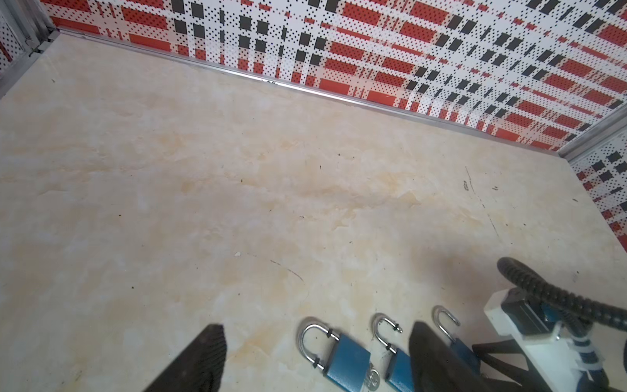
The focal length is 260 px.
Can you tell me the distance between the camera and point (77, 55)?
406mm

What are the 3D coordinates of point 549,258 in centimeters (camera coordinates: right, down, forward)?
(43.1, 10.6, 47.2)

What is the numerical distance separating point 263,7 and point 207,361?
504mm

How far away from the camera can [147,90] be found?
410 mm

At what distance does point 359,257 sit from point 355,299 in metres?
0.054

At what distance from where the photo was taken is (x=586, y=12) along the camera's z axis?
0.449 m

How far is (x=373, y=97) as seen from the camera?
598 millimetres

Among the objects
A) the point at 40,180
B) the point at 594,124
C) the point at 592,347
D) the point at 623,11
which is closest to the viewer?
the point at 592,347

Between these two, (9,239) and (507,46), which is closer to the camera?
(9,239)

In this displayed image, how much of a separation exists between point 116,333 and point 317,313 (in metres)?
0.204

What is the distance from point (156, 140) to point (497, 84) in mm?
683

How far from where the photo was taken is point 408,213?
43.1 centimetres

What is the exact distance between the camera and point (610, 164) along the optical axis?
24.82 inches

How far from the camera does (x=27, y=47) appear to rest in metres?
0.423

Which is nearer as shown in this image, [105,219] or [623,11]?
[105,219]

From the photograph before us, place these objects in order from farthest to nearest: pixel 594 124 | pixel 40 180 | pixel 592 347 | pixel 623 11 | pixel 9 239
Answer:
1. pixel 594 124
2. pixel 623 11
3. pixel 40 180
4. pixel 9 239
5. pixel 592 347

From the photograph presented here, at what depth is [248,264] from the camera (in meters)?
0.322

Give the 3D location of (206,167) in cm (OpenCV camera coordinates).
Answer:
(-15.1, -3.8, 37.2)

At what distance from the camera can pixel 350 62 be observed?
1.744ft

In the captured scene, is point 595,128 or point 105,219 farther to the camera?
point 595,128

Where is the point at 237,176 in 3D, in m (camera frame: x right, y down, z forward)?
(-0.109, -0.026, 0.378)

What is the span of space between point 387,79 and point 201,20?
0.380 m

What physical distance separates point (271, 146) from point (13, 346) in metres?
0.336
